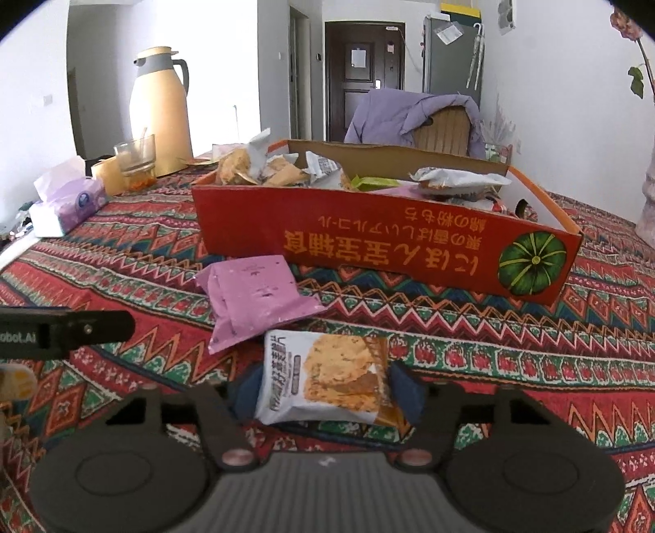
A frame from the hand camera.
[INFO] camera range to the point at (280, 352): 14.2 cm
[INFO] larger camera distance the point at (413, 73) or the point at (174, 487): the point at (413, 73)
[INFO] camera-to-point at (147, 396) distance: 7.4 cm
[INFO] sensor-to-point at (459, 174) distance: 20.8 cm
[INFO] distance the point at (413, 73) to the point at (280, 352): 479.0 cm
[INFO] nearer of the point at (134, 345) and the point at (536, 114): the point at (134, 345)
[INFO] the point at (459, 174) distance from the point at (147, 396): 23.9 cm
